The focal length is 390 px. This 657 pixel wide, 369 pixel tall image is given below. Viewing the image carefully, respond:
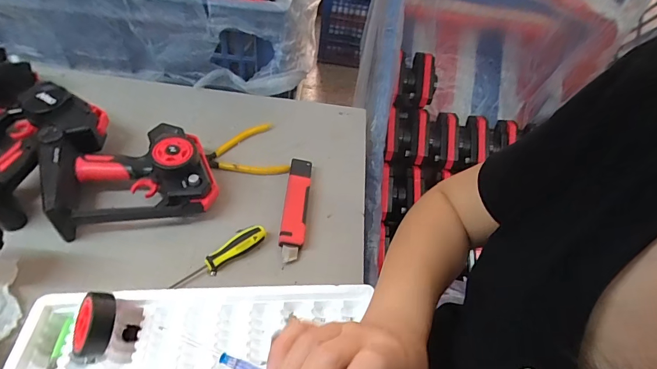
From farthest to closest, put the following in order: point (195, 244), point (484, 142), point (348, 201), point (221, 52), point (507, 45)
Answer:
point (507, 45)
point (484, 142)
point (221, 52)
point (348, 201)
point (195, 244)

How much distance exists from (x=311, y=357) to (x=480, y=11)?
3.950 ft

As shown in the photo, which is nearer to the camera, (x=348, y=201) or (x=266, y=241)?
(x=266, y=241)

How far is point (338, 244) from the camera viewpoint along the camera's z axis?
52.6 cm

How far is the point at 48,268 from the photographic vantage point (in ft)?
1.484

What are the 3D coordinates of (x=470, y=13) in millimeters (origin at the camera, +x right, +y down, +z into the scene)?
(415, -501, 1130)

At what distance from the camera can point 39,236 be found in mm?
479

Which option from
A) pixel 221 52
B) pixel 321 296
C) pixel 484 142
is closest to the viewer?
pixel 321 296

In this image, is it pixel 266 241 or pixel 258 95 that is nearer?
pixel 266 241

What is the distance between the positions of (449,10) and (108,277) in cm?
108.0

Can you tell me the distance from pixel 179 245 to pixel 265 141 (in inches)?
8.93

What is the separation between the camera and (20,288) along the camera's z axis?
1.415 feet

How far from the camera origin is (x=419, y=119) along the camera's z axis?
0.949 m

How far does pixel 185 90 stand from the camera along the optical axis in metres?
0.703

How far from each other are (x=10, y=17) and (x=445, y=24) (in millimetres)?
989

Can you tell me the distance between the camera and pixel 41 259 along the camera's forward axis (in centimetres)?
45.9

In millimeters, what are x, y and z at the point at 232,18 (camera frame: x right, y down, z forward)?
(-160, -275, 641)

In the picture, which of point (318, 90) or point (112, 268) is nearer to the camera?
point (112, 268)

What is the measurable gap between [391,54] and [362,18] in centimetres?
140.5

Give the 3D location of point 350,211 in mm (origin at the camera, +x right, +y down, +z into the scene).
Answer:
(32, 40, 569)

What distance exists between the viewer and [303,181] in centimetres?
56.4

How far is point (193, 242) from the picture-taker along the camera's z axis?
0.499 meters

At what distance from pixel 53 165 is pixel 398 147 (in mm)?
734
